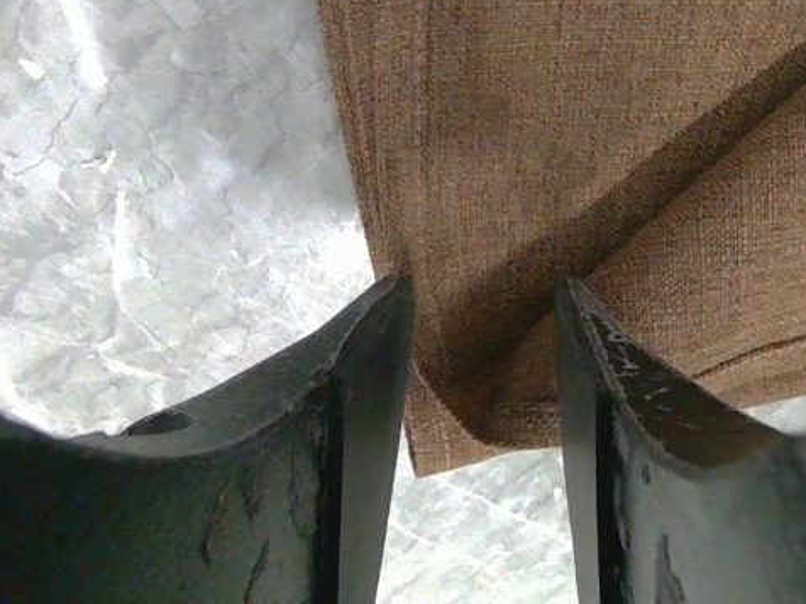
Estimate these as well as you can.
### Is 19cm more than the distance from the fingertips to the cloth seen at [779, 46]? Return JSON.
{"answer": true}

